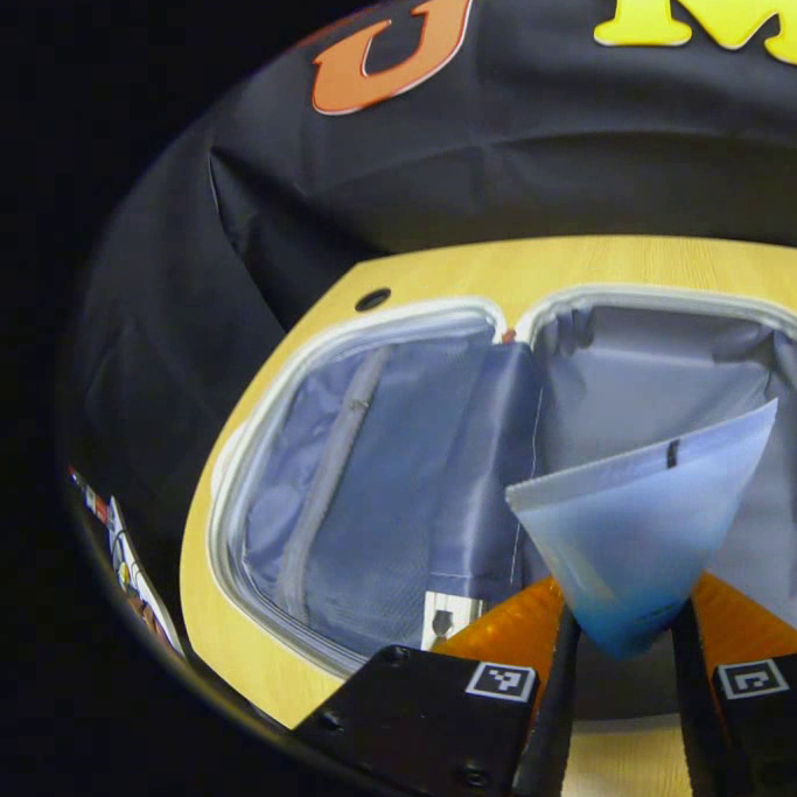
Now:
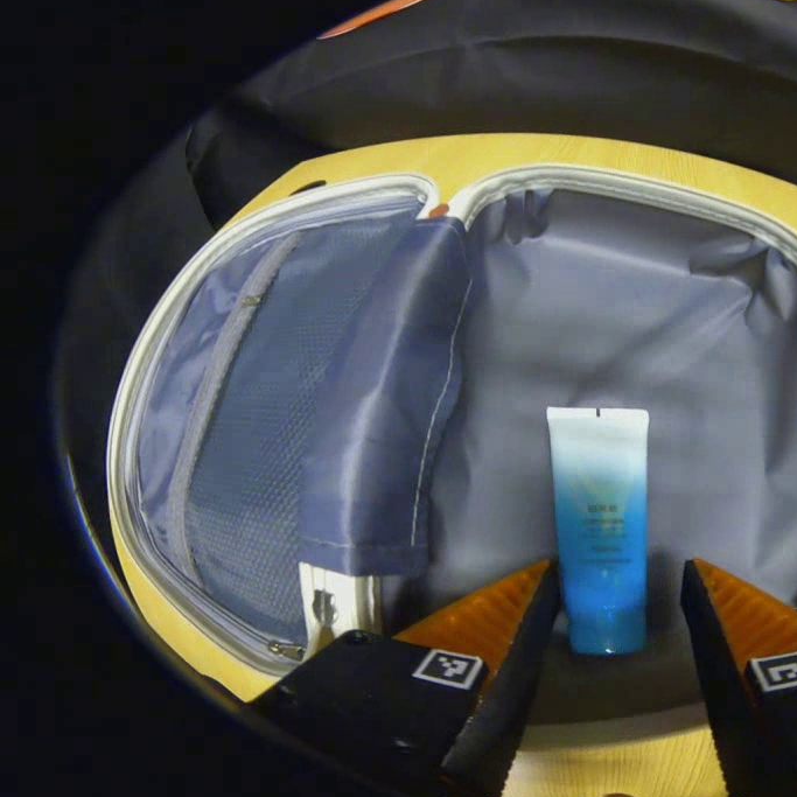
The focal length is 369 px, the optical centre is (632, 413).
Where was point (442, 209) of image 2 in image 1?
[511, 334]
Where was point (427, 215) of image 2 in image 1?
[500, 339]
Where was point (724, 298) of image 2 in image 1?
[746, 380]
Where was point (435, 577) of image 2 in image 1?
hidden
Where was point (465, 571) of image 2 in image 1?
hidden
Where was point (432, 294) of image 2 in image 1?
[517, 405]
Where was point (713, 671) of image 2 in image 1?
on the gripper
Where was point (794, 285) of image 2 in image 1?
out of view
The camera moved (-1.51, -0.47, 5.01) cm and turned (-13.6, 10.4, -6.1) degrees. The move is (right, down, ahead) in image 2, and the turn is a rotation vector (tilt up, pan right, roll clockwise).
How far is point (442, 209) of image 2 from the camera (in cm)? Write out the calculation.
Match in image 1: (511, 334)
Lens distortion: too large to triangulate
Depth by eye: about 13.5 cm
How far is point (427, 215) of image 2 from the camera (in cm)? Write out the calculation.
Match in image 1: (500, 339)
Lens distortion: too large to triangulate
Depth by eye: about 13.2 cm
